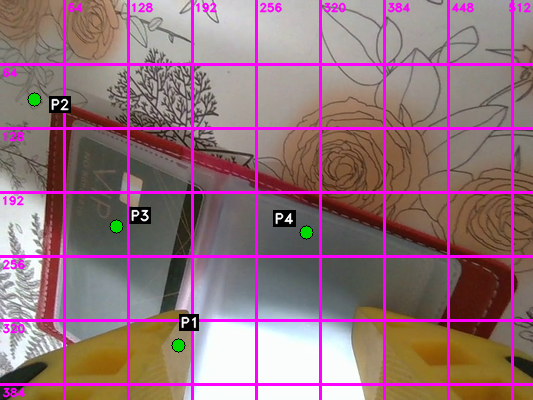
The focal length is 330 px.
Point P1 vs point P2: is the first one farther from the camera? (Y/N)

N.

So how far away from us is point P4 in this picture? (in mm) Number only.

94

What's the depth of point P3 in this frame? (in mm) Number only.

117

